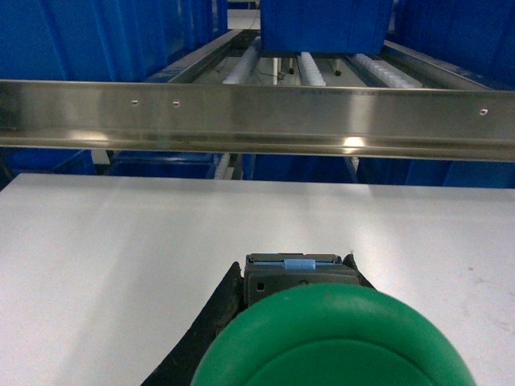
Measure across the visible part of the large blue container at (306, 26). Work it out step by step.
True size ≈ 32.4 cm
Edge pixels: (261, 26), (387, 26)
Size in pixels = 387 - 261 = 126 px
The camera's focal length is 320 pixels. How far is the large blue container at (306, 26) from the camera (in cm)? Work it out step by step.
Distance from the camera = focal length · true size / size in pixels = 320 · 32.4 / 126 = 82.3 cm
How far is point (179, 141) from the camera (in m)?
0.467
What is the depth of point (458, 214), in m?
0.499
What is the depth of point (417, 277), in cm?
41.0
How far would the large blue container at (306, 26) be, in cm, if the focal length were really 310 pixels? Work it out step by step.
Distance from the camera = focal length · true size / size in pixels = 310 · 32.4 / 126 = 79.7 cm
